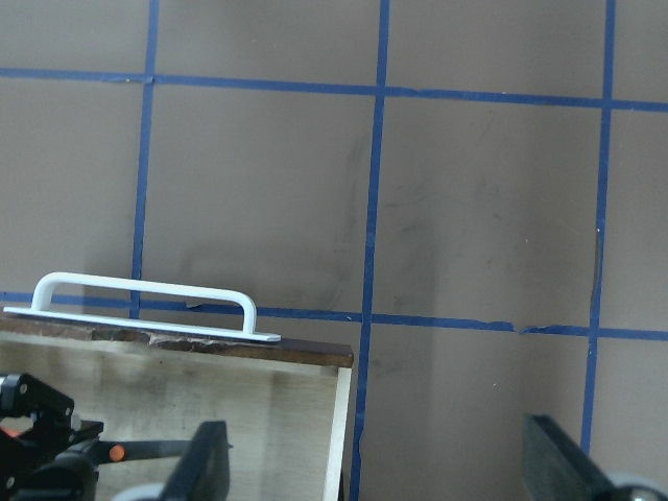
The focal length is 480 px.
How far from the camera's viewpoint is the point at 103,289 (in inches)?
20.05

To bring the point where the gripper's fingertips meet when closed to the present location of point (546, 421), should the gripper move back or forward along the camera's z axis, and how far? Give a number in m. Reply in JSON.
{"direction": "back", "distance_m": 0.020}

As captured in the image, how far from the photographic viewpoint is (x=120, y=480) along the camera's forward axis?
1.217 feet

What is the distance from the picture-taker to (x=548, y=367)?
1.660ft

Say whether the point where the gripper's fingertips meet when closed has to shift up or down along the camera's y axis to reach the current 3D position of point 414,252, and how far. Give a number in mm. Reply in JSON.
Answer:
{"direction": "up", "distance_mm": 55}

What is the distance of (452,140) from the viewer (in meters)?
0.505

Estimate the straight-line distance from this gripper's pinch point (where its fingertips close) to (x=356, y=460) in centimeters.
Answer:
38.6

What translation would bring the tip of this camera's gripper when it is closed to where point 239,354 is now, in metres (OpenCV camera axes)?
(-0.078, 0.011, 0.163)

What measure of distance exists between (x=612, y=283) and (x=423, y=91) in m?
0.282

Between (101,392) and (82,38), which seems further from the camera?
(82,38)

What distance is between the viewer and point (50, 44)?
0.507 meters

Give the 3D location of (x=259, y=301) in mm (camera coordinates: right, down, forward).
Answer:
(-85, 56, 508)

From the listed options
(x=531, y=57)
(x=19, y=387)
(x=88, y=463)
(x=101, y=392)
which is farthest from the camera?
(x=531, y=57)

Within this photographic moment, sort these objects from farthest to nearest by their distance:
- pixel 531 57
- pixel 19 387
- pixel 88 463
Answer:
pixel 531 57, pixel 88 463, pixel 19 387

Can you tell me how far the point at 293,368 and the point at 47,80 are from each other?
41.6 centimetres

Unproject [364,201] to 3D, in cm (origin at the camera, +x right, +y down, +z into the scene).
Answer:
(2.6, -4.8, 50.6)

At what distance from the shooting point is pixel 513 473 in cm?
50.7

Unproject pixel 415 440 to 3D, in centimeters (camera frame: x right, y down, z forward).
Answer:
(8.0, 20.4, 50.8)

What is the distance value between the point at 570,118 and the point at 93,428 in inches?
20.43

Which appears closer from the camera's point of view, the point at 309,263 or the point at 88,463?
the point at 88,463

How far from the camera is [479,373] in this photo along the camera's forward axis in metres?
0.507

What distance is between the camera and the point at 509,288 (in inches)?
19.90

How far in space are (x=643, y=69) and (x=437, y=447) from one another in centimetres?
45.1

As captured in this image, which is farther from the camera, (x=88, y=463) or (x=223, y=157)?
(x=223, y=157)

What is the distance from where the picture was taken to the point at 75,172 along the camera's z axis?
0.508 meters

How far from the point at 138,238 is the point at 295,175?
179mm

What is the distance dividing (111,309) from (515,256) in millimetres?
429
